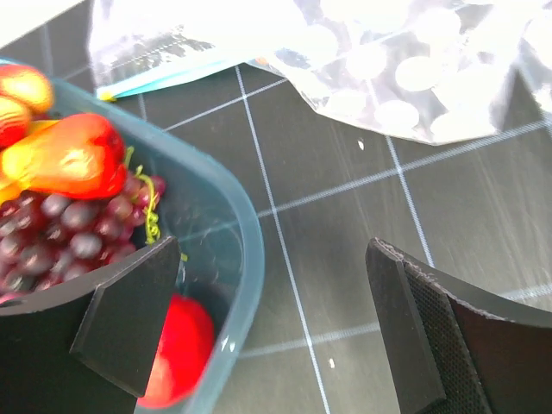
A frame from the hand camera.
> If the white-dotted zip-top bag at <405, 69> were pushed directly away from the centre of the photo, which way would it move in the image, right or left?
Right.
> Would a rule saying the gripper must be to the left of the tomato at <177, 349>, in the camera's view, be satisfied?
No.
